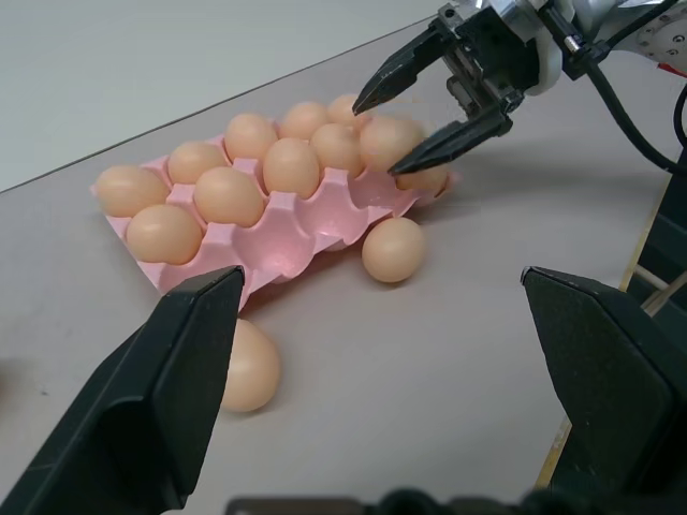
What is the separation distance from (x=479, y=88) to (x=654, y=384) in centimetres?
24.4

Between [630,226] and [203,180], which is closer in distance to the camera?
[203,180]

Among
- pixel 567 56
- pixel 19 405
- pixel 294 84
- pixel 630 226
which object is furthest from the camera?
pixel 294 84

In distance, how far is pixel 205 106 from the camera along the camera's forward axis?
402 mm

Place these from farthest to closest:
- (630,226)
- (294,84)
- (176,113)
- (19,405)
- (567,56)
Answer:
(294,84) → (176,113) → (630,226) → (567,56) → (19,405)

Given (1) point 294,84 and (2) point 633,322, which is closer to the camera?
(2) point 633,322

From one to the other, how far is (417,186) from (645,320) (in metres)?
0.240

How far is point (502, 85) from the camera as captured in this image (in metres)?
0.255

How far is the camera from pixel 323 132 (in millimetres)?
302

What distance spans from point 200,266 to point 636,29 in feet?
0.961

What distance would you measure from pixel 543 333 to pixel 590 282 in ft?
0.056

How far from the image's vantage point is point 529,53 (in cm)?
25.3

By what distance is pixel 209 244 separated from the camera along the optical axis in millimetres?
243

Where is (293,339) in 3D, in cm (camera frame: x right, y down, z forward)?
(-2.8, 4.5, 23.9)

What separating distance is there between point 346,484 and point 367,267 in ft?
0.402

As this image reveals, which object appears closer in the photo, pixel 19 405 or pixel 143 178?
pixel 19 405

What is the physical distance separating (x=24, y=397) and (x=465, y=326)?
0.235m

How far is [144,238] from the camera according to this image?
0.232 m

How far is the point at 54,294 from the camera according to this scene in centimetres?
24.3

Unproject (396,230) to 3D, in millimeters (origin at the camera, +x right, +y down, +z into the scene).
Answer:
(33, -19, 262)

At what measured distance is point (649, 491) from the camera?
0.211 ft

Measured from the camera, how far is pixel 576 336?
0.270ft

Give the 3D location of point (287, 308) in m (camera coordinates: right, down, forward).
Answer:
(-0.034, 0.029, 0.254)
